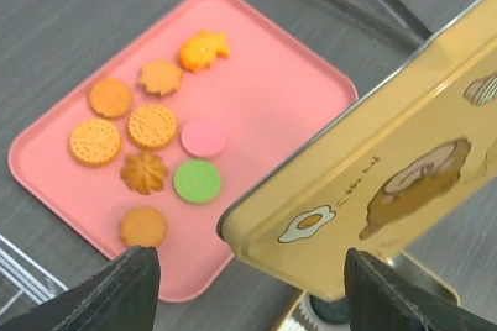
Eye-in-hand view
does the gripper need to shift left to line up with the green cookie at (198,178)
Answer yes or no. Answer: Yes
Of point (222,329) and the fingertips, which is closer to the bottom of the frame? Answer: Point (222,329)
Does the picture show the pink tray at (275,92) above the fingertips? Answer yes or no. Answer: Yes
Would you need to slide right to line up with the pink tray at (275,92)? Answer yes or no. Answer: Yes
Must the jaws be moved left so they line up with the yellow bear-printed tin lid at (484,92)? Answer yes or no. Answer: No
